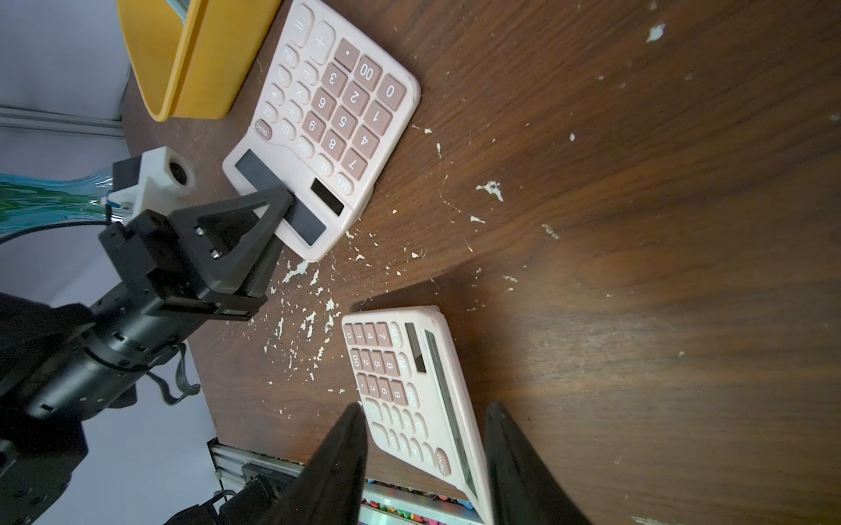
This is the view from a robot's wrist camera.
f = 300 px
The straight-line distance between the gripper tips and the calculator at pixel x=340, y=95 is 20.2 centimetres.
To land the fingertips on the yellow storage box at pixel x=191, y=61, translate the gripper 20.3 centimetres to the left, 11.6 centimetres up and 23.7 centimetres forward.
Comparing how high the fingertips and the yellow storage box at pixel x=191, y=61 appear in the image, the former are lower.
